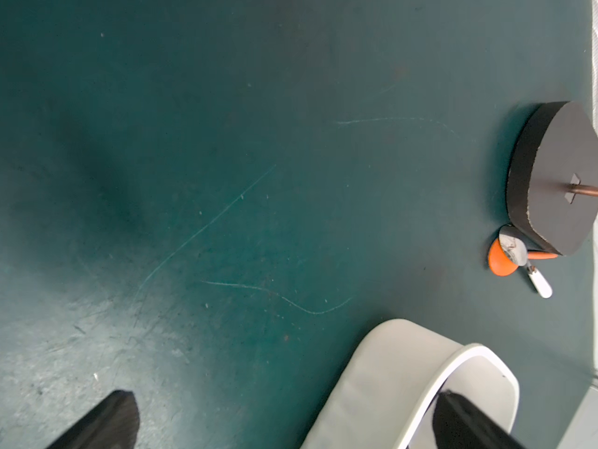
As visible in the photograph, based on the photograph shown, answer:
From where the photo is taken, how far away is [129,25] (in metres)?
0.117

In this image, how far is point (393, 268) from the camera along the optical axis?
0.769 feet

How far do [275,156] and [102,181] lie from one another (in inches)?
3.10

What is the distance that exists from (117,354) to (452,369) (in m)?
0.173

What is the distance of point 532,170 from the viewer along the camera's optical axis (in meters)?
0.279

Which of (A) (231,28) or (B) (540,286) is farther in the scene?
(B) (540,286)

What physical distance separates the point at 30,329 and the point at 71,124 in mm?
76

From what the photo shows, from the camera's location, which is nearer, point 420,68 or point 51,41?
point 51,41

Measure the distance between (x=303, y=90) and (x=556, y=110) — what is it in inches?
10.16

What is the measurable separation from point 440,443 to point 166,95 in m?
0.153

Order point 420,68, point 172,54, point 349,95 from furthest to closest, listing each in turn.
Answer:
point 420,68 → point 349,95 → point 172,54

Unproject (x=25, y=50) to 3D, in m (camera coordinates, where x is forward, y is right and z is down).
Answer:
(0.103, -0.092, -0.054)

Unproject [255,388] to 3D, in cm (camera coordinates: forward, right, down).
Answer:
(18.5, -2.7, 9.2)

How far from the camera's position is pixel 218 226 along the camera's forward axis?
0.152m

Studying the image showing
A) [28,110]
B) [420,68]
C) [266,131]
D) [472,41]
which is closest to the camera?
[28,110]

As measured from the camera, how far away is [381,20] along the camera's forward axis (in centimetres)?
18.2

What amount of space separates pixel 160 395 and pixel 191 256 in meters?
0.069

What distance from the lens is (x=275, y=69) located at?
15.3cm

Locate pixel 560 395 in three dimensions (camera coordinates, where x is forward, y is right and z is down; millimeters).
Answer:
(578, 474, 292)

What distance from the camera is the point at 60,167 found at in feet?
0.373

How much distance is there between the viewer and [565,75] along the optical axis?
320 millimetres

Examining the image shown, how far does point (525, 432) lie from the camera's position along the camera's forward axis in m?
0.511

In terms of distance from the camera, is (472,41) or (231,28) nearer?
(231,28)
